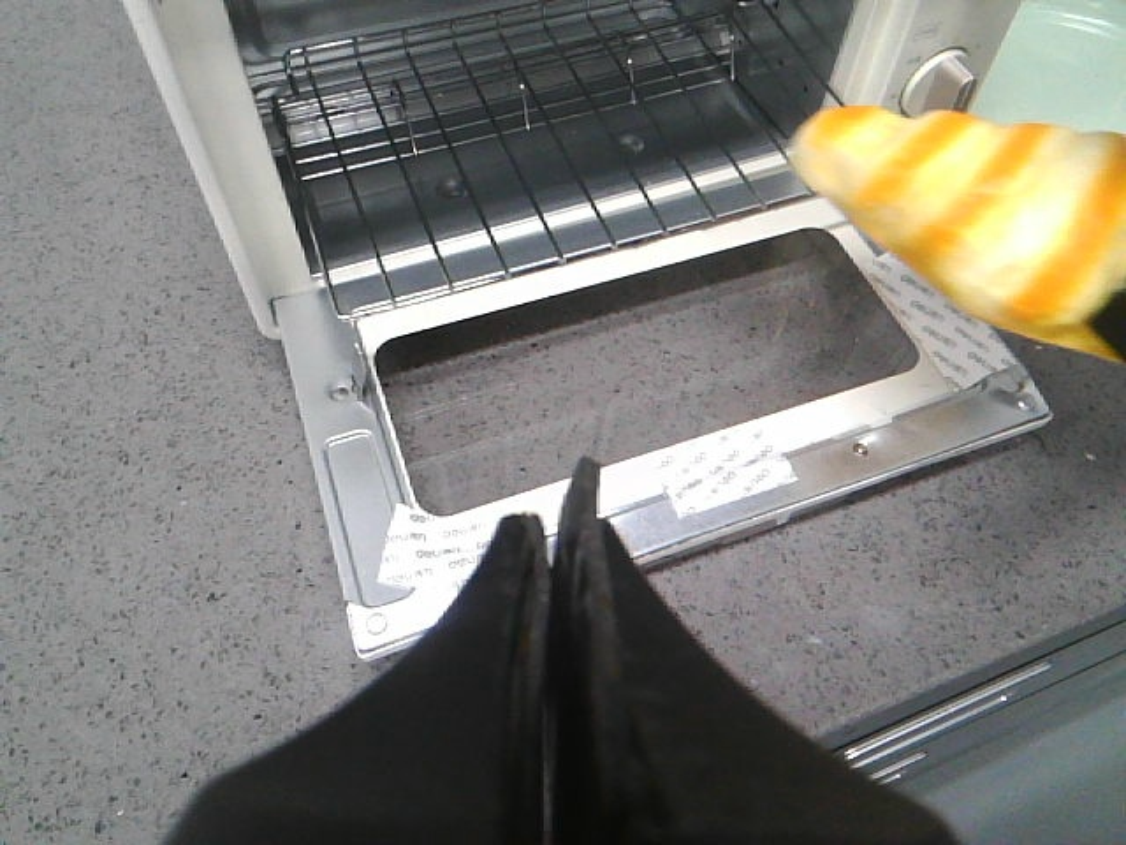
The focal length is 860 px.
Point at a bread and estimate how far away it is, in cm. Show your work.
Location: (1007, 215)
Opposite edges: (951, 298), (974, 116)
Apparent size = √((974 - 951)² + (298 - 116)²) = 183 px
Physical size ≈ 6.2 cm
Distance = focal length × physical size / apparent size = 860 × 6.2 / 183 = 29.1 cm
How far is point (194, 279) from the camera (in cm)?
43.0
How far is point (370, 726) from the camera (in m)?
0.066
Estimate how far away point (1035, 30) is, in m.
0.553
